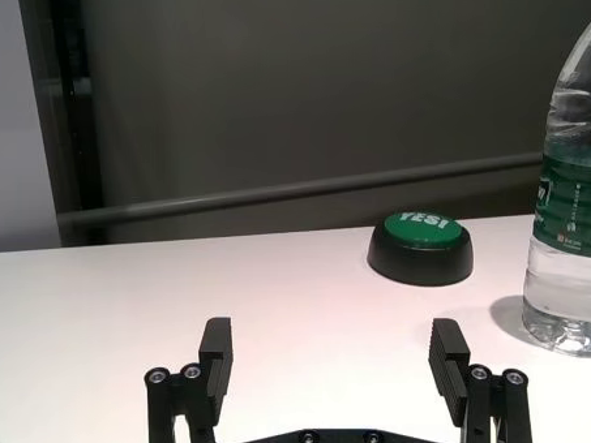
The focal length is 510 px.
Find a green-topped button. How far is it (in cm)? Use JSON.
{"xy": [418, 248], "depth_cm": 39.2}
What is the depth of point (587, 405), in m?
0.270
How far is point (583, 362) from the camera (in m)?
0.304
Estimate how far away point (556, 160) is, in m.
0.288
